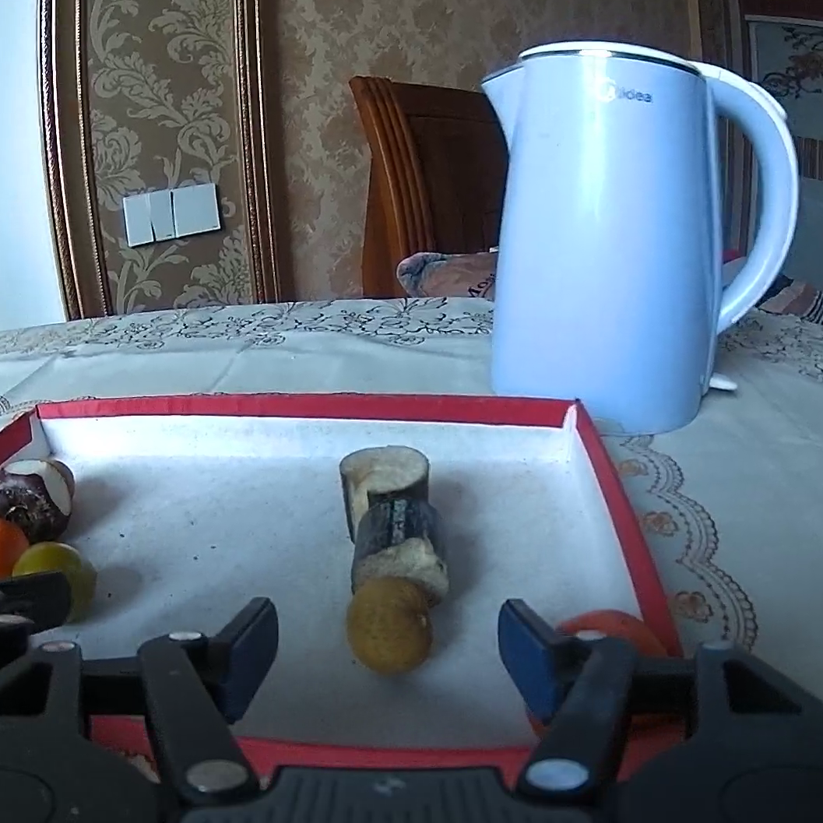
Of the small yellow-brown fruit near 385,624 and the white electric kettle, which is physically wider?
The white electric kettle.
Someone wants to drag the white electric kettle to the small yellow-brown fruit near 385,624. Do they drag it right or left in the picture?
Left.
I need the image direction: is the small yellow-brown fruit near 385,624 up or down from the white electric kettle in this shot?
Down.
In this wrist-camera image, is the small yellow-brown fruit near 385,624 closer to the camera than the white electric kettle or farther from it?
Closer.
